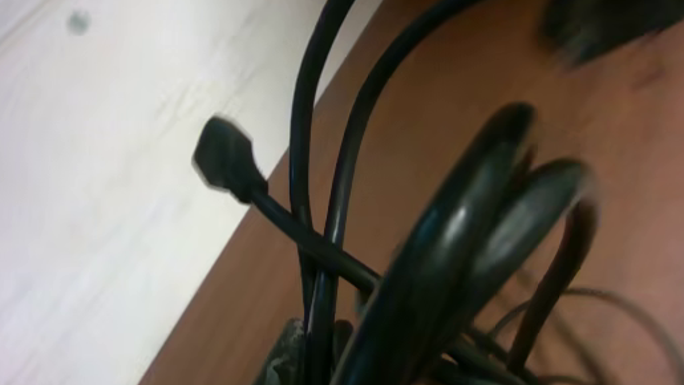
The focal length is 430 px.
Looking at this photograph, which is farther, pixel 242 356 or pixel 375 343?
pixel 242 356

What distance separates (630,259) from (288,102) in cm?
51.0

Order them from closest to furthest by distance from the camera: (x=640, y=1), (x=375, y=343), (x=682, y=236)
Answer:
(x=375, y=343) → (x=640, y=1) → (x=682, y=236)

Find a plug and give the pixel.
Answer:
[221, 155]

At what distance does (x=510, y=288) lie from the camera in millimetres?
419

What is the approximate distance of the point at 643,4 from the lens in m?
0.11

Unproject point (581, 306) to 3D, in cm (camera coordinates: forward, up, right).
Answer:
(38.6, -10.0, 21.0)

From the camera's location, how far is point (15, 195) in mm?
421

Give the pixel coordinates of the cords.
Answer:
[432,256]

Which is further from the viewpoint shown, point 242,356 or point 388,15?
point 388,15

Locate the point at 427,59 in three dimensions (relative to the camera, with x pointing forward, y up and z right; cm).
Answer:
(69.4, 21.3, 13.5)

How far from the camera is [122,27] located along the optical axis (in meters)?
0.48

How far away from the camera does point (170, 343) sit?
0.57 m

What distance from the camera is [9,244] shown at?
1.384 ft

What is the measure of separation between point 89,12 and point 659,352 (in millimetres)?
621

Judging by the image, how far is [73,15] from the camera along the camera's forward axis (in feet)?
1.45

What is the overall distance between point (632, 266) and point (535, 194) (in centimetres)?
39.7

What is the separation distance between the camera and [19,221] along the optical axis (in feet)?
1.40

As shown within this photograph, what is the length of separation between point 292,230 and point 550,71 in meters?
0.56
